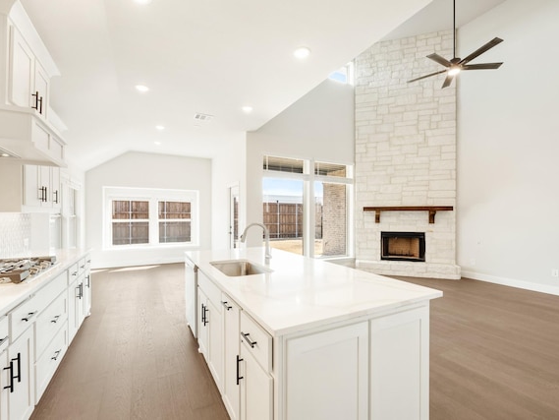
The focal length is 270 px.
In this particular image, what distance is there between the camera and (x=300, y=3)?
1.95 meters

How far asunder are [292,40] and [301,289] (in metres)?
2.10

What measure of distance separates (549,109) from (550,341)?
370cm

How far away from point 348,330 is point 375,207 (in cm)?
500

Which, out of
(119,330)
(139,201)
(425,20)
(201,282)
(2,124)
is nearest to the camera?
(2,124)

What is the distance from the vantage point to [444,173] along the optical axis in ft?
18.3

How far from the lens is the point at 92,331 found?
116 inches

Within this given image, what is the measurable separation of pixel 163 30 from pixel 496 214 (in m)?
5.89

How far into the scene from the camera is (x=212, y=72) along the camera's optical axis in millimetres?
2874

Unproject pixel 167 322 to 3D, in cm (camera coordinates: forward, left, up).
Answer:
(325, 137, -137)

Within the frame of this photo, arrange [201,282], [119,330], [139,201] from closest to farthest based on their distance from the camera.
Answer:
1. [201,282]
2. [119,330]
3. [139,201]

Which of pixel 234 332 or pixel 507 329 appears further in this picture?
pixel 507 329

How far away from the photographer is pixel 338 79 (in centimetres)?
626

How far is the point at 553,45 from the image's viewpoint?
438 centimetres

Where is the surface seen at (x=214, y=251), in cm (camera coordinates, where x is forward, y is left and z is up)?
(312, 76, -48)

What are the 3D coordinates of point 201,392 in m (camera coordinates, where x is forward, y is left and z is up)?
(1.98, 0.58, -1.36)

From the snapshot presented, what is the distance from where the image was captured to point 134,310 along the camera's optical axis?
11.8ft

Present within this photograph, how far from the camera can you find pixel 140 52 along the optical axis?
8.22 ft

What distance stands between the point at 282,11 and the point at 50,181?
288cm

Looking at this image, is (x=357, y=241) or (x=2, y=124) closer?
(x=2, y=124)

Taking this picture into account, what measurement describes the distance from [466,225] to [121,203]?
761cm

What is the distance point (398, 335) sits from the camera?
1428mm

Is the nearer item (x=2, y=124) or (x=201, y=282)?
(x=2, y=124)
